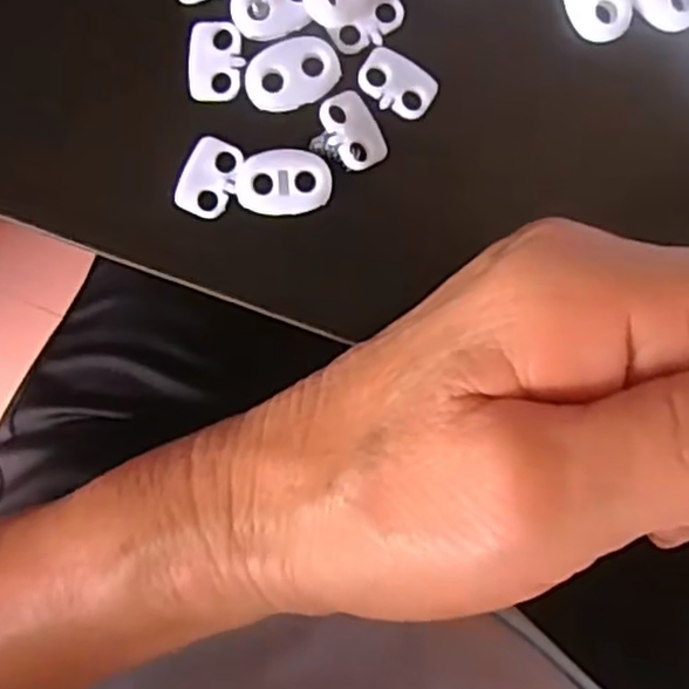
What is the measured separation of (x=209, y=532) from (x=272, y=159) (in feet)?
0.29

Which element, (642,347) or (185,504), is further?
(185,504)

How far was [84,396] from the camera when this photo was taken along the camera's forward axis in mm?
394

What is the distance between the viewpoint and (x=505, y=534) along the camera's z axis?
0.12m

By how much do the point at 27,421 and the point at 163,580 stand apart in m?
0.27

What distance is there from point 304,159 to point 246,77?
23mm

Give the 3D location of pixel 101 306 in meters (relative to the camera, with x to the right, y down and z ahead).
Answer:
(-0.123, -0.020, 0.413)

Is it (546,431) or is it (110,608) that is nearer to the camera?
(546,431)

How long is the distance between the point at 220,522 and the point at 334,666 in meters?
0.14

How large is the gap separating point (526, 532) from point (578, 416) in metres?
0.02

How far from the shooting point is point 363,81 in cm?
19.1

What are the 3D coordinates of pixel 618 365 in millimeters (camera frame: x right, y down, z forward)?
(43, 3, 129)

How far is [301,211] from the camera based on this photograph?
19.2 centimetres

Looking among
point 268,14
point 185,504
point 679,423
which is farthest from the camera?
point 268,14

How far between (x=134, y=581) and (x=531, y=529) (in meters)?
0.08

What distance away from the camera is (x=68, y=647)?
0.17m

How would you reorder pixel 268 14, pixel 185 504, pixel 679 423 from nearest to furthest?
pixel 679 423 → pixel 185 504 → pixel 268 14

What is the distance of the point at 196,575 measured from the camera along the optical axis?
156 millimetres

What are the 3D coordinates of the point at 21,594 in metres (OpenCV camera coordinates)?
(-0.064, 0.049, 0.166)

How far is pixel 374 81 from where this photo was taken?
19.2 cm

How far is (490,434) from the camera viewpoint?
123mm

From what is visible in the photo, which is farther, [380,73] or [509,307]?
[380,73]

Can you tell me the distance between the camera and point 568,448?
121 millimetres
